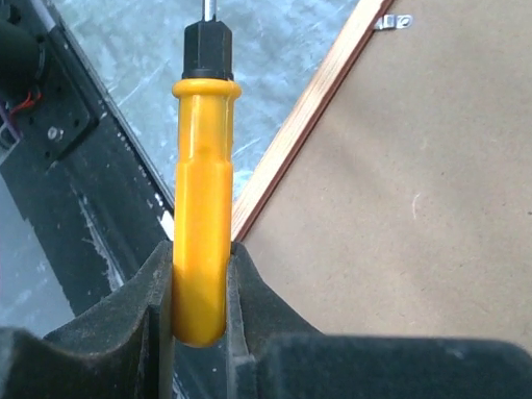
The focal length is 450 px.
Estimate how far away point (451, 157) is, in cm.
24.7
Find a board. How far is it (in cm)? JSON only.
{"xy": [457, 218], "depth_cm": 24.2}
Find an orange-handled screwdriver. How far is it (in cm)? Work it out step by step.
Position in the image: (208, 92)
Opposite edges: (178, 146), (231, 147)
Size in pixels = √((231 - 178)² + (147 - 146)²) = 53 px
Actual size ≈ 1.4 cm
Distance from the camera = focal length · actual size / size in pixels = 450 · 1.4 / 53 = 11.9 cm
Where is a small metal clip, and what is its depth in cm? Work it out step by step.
Position in the image: (393, 22)
Opposite edges: (376, 22), (411, 22)
Size in pixels = 411 - 376 = 35 px
Actual size ≈ 2.0 cm
Distance from the camera = focal length · actual size / size in pixels = 450 · 2.0 / 35 = 25.7 cm
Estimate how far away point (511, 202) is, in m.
0.23
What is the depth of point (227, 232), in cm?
12.1
